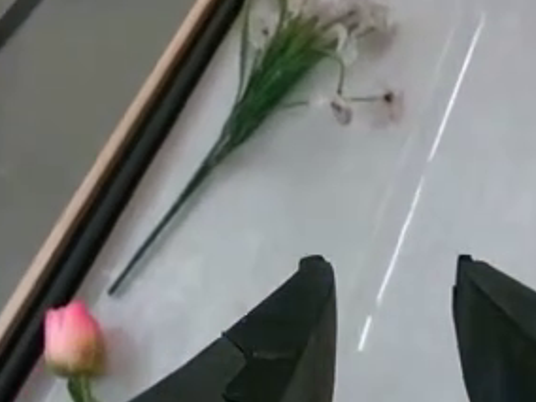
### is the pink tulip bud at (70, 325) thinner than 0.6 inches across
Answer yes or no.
No

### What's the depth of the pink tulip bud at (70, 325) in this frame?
Around 37.1 centimetres

